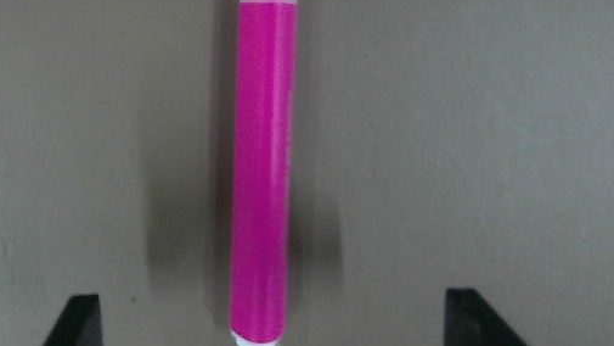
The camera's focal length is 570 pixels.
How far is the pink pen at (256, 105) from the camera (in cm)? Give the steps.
Real span: about 1.5 cm
Edges: (234, 105), (290, 106)
Span in the image = sqrt((290 - 234)^2 + (106 - 105)^2) = 56 px
Distance from the camera = focal length * real span / span in the image = 570 * 1.5 / 56 = 15.3 cm
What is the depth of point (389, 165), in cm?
16.5
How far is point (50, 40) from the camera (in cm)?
15.5
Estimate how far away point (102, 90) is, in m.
0.16
